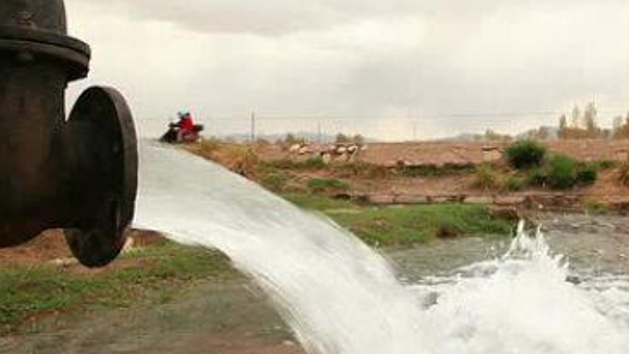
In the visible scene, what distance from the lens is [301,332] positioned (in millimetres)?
5198

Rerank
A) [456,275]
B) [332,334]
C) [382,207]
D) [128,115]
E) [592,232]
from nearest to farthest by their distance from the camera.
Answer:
1. [128,115]
2. [332,334]
3. [456,275]
4. [592,232]
5. [382,207]

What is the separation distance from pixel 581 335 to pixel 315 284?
91.3 inches

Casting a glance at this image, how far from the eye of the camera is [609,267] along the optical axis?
8368 millimetres

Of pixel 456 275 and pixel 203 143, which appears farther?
pixel 203 143

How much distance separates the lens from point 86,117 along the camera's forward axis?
8.07 feet

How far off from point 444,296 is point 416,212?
5908 mm

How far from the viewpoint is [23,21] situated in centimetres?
225

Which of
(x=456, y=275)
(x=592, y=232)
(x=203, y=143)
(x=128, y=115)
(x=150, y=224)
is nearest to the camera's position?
(x=128, y=115)

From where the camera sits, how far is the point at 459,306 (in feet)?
20.3

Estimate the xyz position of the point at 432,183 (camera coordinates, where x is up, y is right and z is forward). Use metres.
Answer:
(-0.19, 3.68, 20.44)

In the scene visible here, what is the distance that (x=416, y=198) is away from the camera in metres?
16.9

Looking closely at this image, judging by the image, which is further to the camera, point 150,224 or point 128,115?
point 150,224

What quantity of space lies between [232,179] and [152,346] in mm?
1621

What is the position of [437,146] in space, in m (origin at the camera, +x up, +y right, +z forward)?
(1.10, 4.54, 24.10)

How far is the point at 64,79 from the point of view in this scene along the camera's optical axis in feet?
7.99

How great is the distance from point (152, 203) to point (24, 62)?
1.41 meters

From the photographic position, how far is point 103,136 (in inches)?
93.3

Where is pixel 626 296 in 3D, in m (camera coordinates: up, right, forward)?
(-1.27, 3.29, 6.75)

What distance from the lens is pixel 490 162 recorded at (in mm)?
21364

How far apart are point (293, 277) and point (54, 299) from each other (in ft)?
10.1

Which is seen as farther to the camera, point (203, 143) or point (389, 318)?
point (203, 143)

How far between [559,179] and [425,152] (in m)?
6.44
